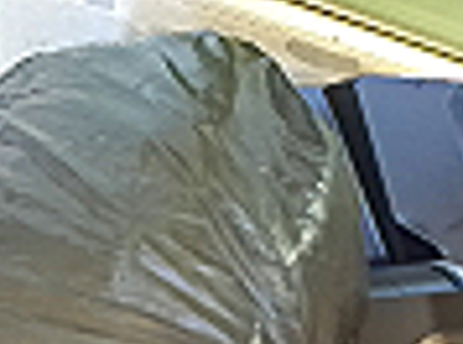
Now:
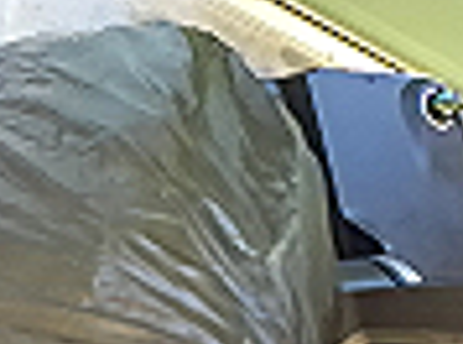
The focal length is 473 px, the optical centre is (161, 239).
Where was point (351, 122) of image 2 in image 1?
[398, 131]
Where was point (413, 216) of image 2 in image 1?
out of view
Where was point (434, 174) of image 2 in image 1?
out of view
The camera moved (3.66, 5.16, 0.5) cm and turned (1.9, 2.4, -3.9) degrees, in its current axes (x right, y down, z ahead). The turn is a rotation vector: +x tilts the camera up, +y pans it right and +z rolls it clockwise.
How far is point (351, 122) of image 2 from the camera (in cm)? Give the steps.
Match in image 1: (398, 131)
Lens distortion: small
Without the rotation = (398, 131) rotated by (-1.9, -2.4, 3.9) degrees = (378, 165)
Parallax in y = 165 - 122 = 43 px
Pixels from centre = 165 - 239 = -74 px
Depth = (focal length × move down - pixels from centre × move ahead) / parallax = (473 × 5.16 - (-74) × 0.5) / 43 = (2440.68 - (-37)) / 43 = 2477.68 / 43 = 57.6 cm
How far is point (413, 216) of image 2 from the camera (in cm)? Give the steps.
Match in image 1: out of view, so can't triangulate
Estimated depth ≈ 56.4 cm
